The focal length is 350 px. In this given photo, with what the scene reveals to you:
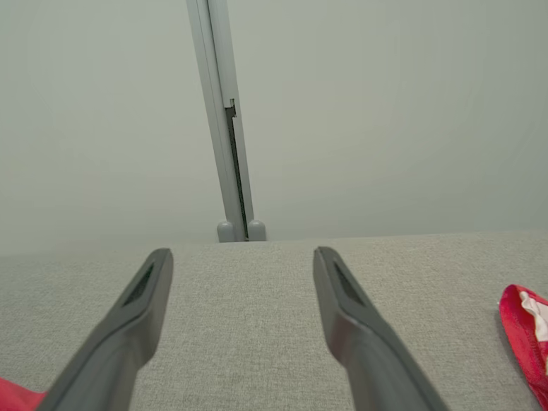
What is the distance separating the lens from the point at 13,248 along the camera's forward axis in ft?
2.77

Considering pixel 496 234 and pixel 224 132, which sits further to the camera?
pixel 224 132

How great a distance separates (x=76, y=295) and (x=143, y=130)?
0.44m

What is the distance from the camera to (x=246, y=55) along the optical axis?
0.64 metres

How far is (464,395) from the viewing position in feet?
0.72

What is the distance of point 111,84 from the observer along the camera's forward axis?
0.67m

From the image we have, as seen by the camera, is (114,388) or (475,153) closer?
(114,388)

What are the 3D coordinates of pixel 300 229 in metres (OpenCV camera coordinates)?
(0.056, 0.053, 0.774)

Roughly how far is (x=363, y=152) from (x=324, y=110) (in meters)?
0.11

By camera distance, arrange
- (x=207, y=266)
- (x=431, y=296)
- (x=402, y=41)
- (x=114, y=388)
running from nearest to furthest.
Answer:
(x=114, y=388), (x=431, y=296), (x=207, y=266), (x=402, y=41)

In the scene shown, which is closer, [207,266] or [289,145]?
[207,266]

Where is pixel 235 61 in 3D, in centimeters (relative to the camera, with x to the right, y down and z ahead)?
(-7.1, -26.2, 64.6)

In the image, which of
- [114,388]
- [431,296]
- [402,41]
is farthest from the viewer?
[402,41]

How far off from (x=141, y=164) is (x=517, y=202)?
2.491 ft

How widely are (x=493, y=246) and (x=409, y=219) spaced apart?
14.27 inches

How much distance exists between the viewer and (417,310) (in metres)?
0.29

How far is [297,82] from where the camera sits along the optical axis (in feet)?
2.15

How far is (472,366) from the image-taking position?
24.0 centimetres

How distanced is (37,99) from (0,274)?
42.4 centimetres

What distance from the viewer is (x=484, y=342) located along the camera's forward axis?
259 millimetres

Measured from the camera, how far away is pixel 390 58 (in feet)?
2.07

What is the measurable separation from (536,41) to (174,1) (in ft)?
1.98

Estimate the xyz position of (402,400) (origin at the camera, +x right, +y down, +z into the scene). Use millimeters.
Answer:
(23, 36, 64)
